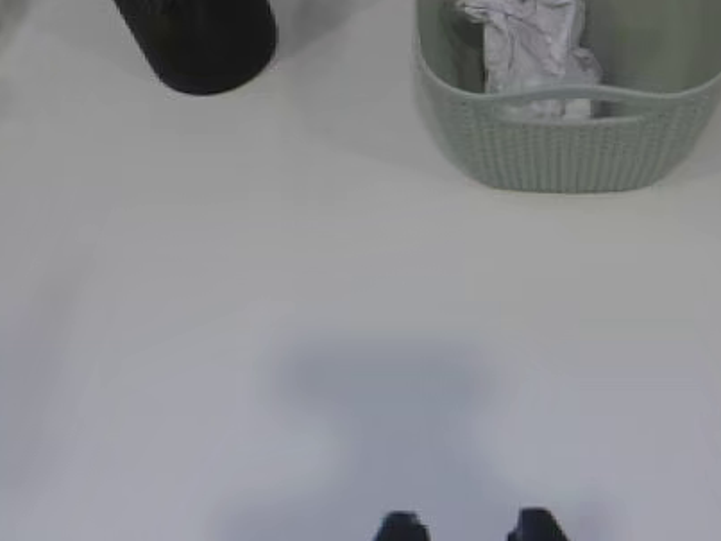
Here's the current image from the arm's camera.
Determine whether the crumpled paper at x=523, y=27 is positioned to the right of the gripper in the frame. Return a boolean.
True
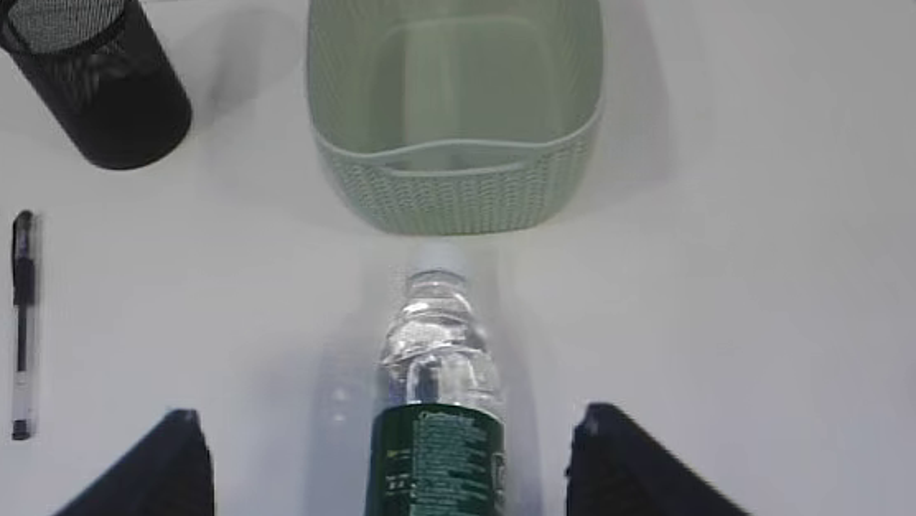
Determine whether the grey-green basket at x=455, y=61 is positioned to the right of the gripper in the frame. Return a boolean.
True
